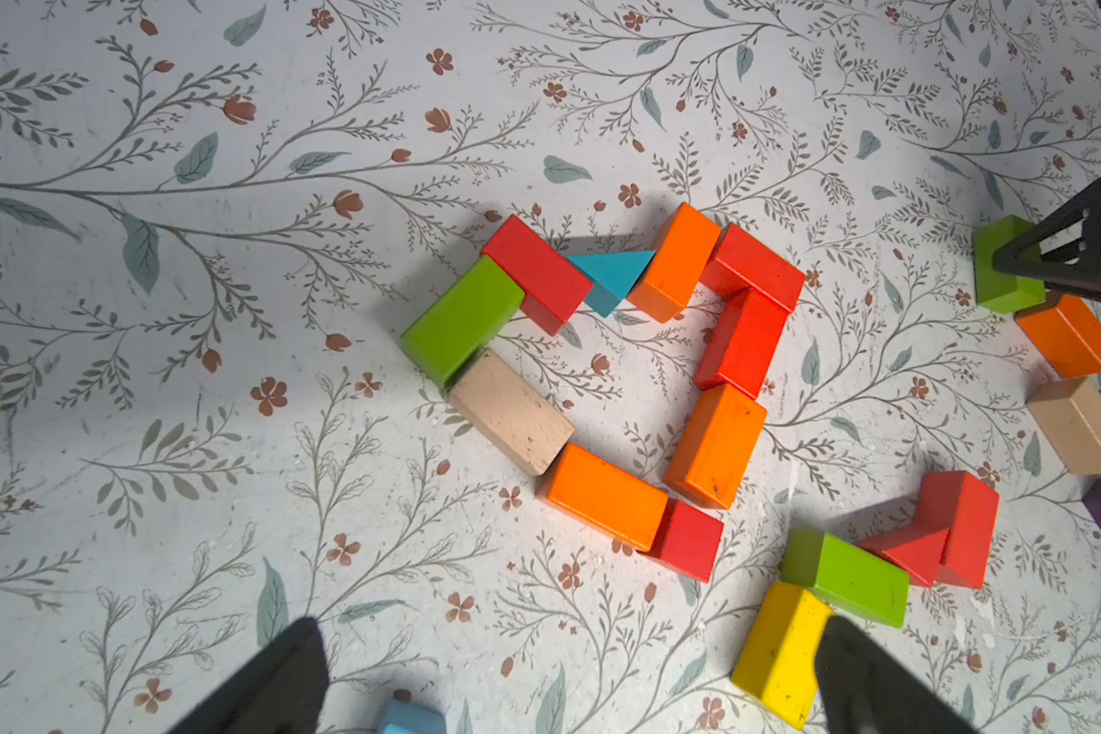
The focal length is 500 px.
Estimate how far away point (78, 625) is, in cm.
21.0
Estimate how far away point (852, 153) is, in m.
0.393
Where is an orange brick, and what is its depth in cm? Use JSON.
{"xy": [726, 423], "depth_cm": 27.9}
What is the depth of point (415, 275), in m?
0.280
